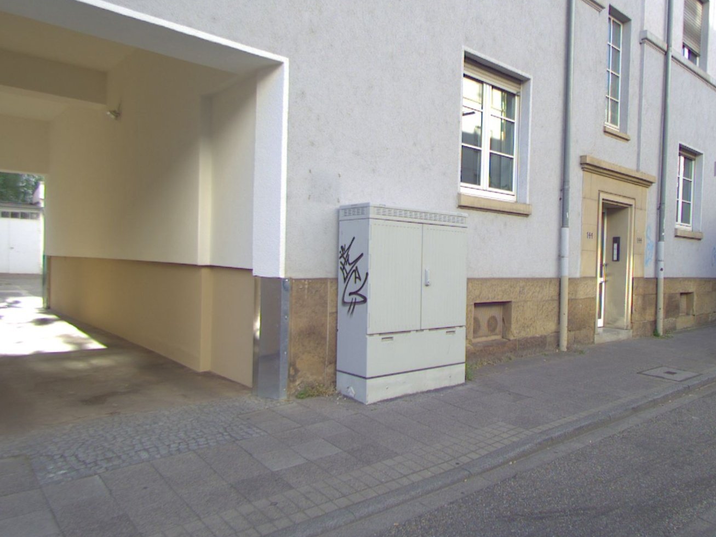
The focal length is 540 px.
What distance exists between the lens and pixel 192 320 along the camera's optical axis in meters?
6.75

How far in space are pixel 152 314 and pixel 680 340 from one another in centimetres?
873

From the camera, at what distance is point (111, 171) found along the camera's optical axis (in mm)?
9210

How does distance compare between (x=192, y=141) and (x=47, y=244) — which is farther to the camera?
(x=47, y=244)

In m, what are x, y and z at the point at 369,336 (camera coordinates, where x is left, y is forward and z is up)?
(-0.12, 5.10, -0.61)

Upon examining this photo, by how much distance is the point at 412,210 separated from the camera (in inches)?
215

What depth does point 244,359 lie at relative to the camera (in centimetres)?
732

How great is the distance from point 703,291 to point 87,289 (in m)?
13.0

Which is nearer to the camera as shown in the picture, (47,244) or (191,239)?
(191,239)

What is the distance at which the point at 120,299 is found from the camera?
9.11m

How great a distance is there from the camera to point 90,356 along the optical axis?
284 inches

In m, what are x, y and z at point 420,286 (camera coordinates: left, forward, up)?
(-0.65, 5.50, -0.18)

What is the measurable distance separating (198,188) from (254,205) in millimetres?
1249

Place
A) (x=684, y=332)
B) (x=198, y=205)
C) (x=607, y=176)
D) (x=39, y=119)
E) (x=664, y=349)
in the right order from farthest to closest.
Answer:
(x=39, y=119), (x=684, y=332), (x=607, y=176), (x=664, y=349), (x=198, y=205)

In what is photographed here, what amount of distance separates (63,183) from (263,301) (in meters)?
8.66

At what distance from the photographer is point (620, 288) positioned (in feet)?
31.8

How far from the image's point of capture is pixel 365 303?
5.17m

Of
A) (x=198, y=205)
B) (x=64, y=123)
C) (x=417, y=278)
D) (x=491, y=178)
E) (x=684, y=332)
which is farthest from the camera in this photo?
(x=64, y=123)

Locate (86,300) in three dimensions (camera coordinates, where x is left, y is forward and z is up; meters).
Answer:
(5.03, 10.78, -0.58)

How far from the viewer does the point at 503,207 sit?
280 inches

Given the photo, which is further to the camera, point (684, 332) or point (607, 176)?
point (684, 332)

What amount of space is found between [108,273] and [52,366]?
327cm

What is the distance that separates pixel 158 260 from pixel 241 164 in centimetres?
255
